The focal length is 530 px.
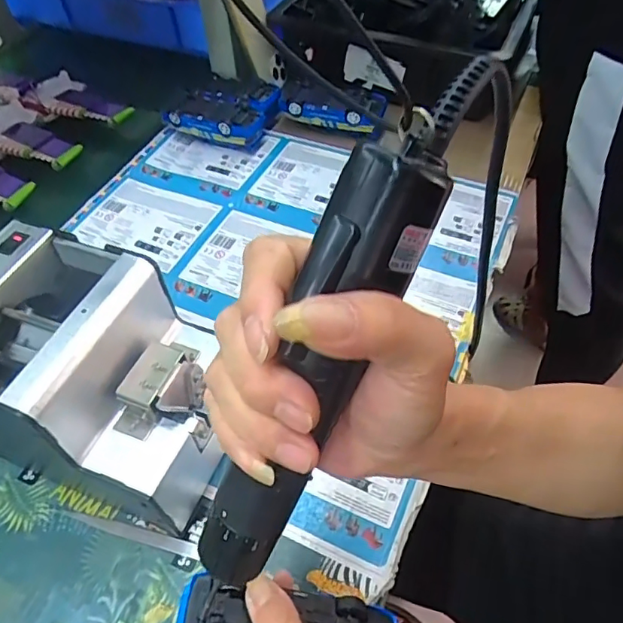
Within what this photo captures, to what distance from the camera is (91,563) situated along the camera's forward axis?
37.1 cm

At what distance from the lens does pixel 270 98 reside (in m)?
0.682

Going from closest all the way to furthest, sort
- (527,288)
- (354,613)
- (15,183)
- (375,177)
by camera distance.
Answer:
(375,177), (354,613), (15,183), (527,288)

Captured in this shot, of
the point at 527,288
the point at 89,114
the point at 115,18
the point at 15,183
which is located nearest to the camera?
the point at 15,183

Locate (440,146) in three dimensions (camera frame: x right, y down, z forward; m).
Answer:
(0.044, -0.057, 0.183)

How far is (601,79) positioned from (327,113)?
308 mm

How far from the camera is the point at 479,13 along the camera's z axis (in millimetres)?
642

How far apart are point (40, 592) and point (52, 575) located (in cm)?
1.1

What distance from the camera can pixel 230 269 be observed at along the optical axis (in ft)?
1.773

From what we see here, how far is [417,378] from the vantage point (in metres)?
0.188

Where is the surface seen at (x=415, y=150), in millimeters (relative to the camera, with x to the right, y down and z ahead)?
(35, -53, 177)

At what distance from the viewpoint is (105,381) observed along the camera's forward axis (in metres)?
0.361

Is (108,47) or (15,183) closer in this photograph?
(15,183)

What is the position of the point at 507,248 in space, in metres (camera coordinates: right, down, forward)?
(0.202, -0.065, 0.550)

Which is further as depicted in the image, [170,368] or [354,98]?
[354,98]

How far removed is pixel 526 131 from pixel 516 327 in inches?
28.62

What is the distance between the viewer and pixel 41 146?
658mm

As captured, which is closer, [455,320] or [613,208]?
[455,320]

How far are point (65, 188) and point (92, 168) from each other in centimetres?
7.1

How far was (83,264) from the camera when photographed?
38.4cm

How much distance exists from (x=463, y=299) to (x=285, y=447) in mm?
352

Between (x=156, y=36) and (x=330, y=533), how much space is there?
82.7 cm

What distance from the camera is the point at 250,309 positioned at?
0.188 metres
